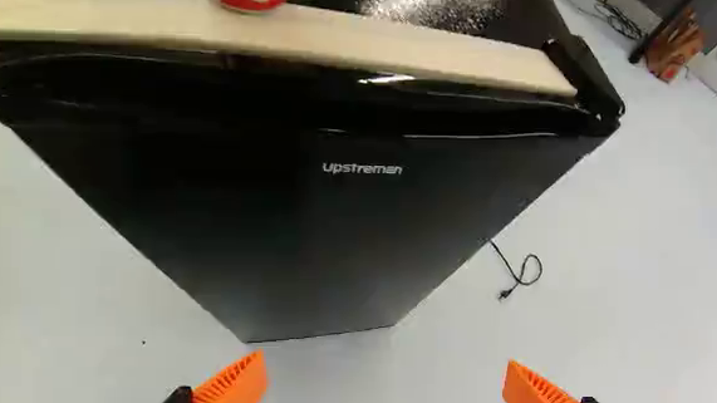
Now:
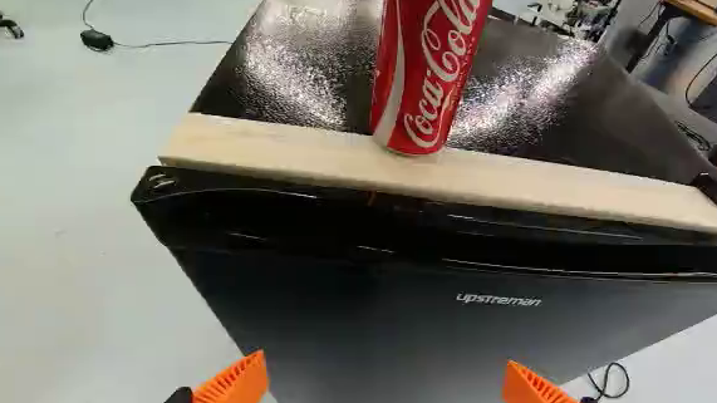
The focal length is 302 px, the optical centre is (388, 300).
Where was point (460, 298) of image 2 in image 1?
[326, 168]
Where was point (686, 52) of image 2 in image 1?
out of view
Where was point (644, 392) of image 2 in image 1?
[553, 277]
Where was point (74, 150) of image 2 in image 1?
out of view
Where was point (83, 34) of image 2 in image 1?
out of view
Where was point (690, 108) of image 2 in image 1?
out of view
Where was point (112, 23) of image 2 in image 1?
out of view
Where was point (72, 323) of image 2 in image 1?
out of view
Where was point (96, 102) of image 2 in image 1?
out of view
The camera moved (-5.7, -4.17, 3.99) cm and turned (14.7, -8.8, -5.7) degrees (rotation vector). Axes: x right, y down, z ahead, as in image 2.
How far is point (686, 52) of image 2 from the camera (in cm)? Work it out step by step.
Match in image 1: out of view, so can't triangulate
Depth by eye: about 220.1 cm
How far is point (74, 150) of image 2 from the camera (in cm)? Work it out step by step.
Match in image 1: out of view, so can't triangulate
Depth by eye: about 121.9 cm
